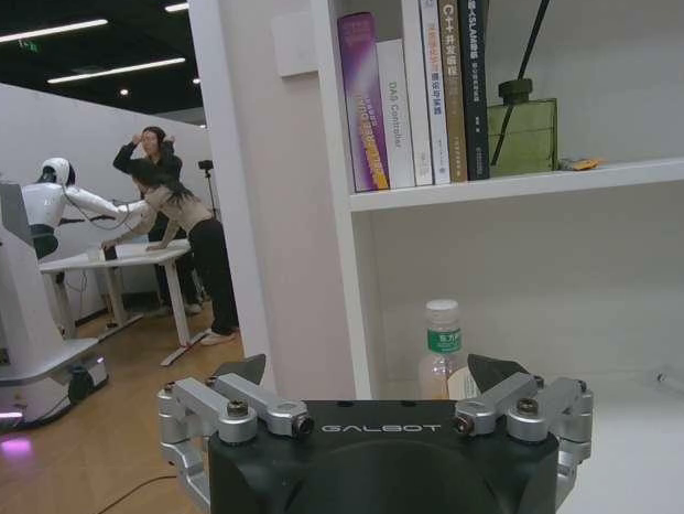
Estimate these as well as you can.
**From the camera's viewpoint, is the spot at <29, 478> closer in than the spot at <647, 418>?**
nope

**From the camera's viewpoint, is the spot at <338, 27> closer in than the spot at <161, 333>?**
yep

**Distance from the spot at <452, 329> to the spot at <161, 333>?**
Roughly 3.562m in a straight line.

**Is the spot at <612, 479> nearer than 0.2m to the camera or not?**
nope

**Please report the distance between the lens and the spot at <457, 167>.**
Roughly 0.510m from the viewpoint.

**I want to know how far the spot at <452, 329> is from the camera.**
It's about 0.516m away.

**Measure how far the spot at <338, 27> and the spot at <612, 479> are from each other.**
0.611m

